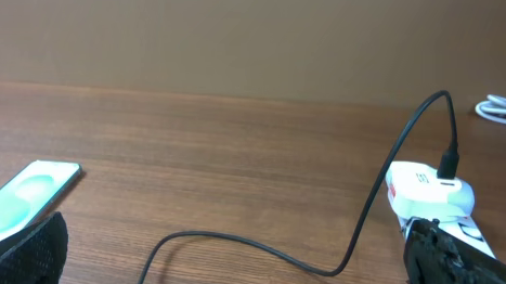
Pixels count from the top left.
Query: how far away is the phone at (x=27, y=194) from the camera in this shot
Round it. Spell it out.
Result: Thirty-eight centimetres.
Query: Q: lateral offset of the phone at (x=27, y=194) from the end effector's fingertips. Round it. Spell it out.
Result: Left by twenty-three centimetres.
